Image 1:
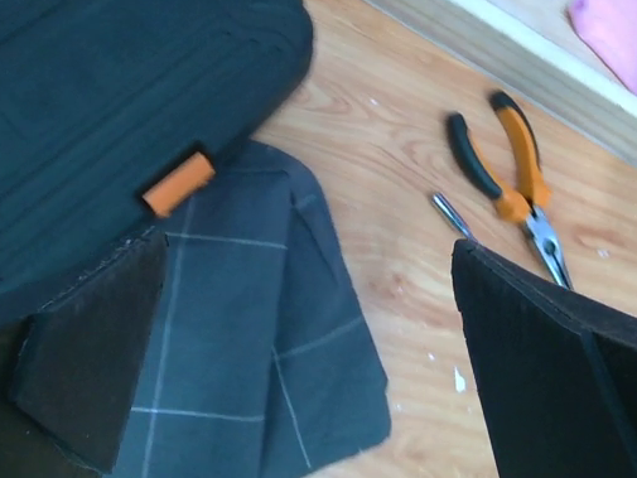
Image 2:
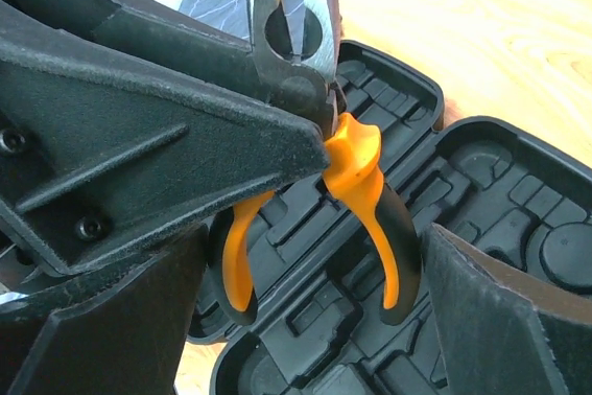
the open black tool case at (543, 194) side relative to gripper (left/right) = right
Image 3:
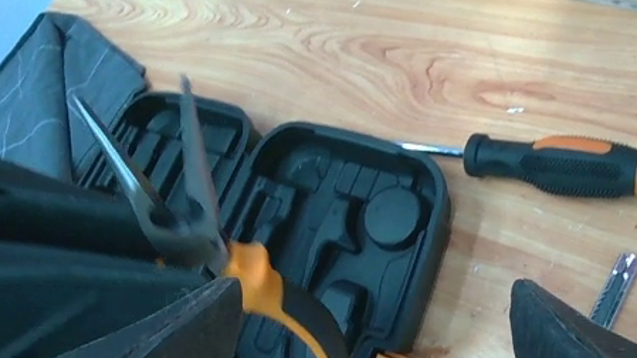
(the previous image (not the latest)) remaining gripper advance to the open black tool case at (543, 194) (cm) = 7.2
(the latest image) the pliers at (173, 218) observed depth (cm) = 17.8
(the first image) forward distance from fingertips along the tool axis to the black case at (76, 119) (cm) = 8.8
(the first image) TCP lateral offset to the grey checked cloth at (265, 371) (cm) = left 2.4
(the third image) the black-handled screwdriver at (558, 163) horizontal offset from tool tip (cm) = right 8.6
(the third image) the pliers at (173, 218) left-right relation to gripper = left
